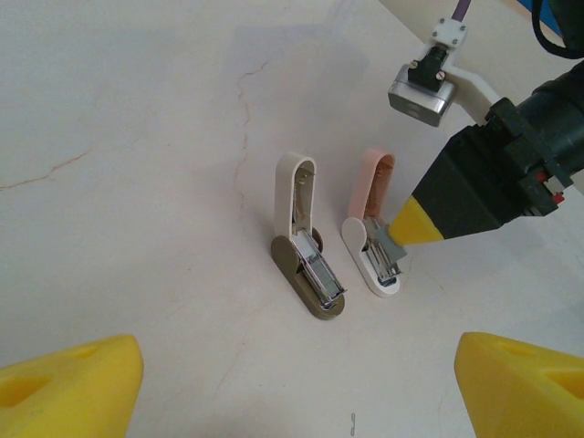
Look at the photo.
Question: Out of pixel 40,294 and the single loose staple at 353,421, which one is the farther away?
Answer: single loose staple at 353,421

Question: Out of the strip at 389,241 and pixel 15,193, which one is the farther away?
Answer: strip at 389,241

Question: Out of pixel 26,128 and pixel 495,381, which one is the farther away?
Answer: pixel 26,128

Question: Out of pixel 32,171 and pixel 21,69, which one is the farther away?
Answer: pixel 21,69

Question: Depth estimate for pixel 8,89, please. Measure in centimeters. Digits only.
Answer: 23.9

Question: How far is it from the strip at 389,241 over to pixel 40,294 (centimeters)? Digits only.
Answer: 22.3

